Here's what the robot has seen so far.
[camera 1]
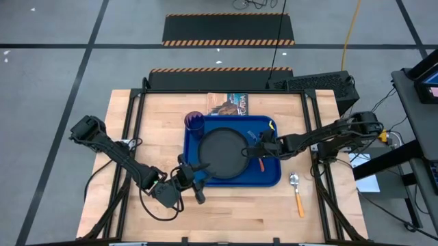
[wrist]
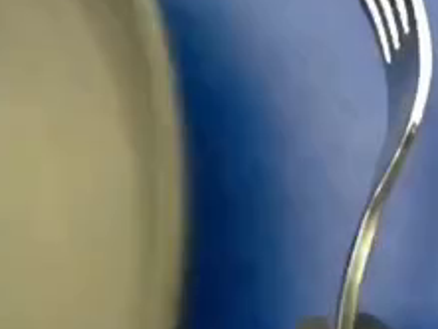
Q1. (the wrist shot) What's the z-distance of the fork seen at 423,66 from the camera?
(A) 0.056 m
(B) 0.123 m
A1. B

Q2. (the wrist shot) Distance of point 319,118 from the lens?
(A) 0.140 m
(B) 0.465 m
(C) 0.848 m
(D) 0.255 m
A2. A

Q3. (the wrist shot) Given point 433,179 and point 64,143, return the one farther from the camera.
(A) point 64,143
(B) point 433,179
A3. A

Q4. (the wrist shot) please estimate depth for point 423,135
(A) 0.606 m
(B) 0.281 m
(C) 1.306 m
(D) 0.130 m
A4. D

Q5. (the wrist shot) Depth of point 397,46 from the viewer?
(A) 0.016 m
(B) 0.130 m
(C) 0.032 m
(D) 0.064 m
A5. B

